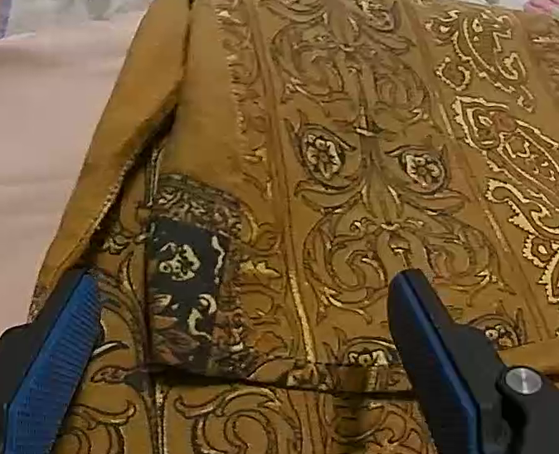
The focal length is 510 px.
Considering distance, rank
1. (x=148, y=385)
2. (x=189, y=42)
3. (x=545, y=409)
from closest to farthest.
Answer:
(x=545, y=409) → (x=148, y=385) → (x=189, y=42)

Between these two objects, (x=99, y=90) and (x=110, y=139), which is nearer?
(x=110, y=139)

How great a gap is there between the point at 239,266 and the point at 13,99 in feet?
0.349

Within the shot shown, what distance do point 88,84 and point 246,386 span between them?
114mm

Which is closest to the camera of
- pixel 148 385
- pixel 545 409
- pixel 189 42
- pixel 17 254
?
pixel 545 409

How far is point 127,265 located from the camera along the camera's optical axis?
12.1 centimetres

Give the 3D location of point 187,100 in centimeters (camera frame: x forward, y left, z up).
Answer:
(14.5, 2.7, 3.6)

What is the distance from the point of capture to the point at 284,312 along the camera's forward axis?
0.122 metres

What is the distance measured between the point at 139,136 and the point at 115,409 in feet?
0.242

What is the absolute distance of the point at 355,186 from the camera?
148 millimetres

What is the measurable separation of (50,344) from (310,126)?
10.1 cm

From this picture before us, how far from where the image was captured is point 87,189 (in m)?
0.127

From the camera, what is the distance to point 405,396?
0.117m

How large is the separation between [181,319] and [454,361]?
0.059 metres

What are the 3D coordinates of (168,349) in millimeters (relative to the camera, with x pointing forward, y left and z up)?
(109, 24, -27)

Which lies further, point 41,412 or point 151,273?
point 151,273

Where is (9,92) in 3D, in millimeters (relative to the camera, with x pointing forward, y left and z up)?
(163, 98, 46)

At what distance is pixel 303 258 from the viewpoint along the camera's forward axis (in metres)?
0.132

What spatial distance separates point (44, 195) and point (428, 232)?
11.2cm

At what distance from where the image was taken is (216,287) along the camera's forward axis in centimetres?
11.9

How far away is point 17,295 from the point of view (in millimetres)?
123

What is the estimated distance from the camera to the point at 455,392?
0.259ft

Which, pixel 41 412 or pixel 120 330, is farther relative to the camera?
pixel 120 330
